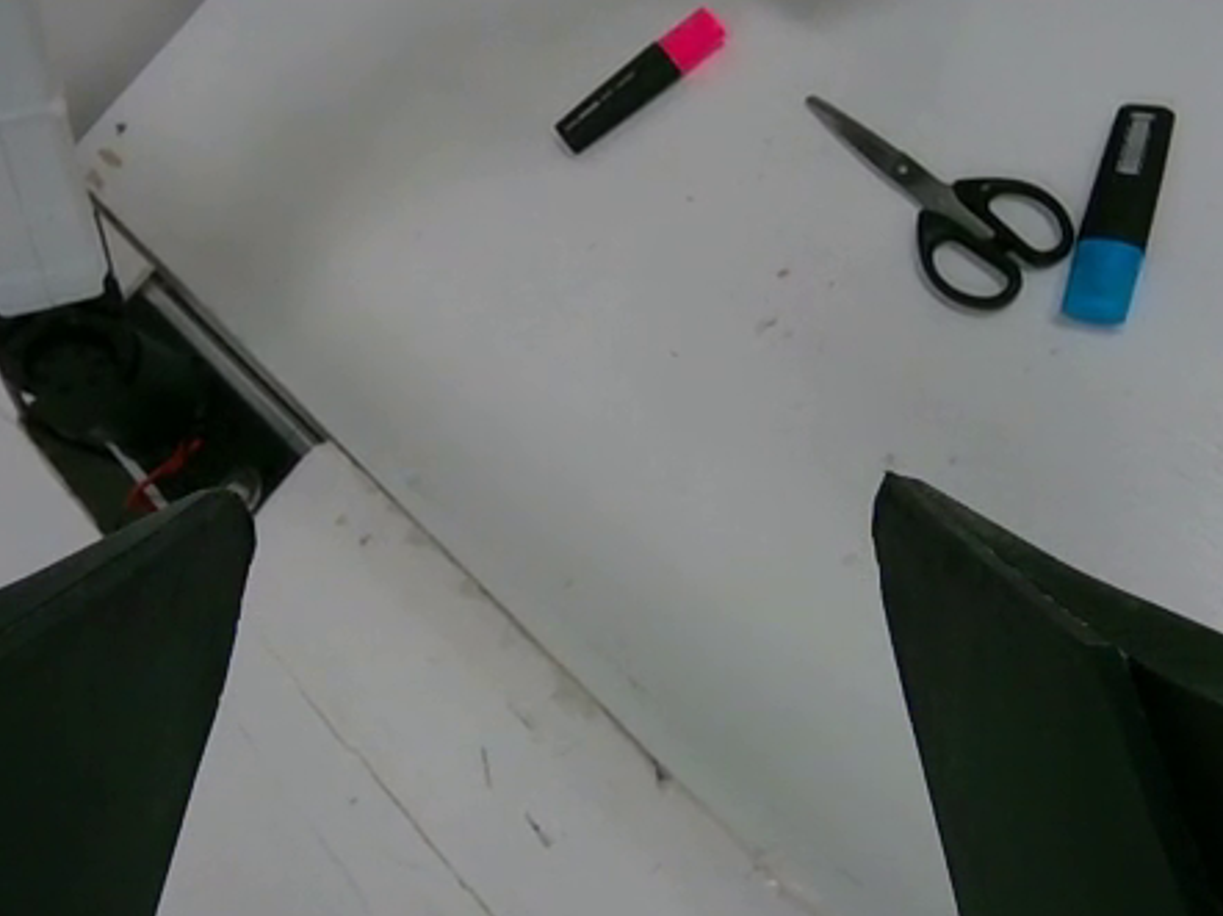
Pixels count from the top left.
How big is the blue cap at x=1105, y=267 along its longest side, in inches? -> It's about 1.4 in long.
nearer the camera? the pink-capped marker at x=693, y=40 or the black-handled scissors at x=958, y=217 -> the black-handled scissors
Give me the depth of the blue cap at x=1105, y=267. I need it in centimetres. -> Its depth is about 45.0 cm.
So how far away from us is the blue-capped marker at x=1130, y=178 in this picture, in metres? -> The camera is 0.463 m from the blue-capped marker at x=1130, y=178.
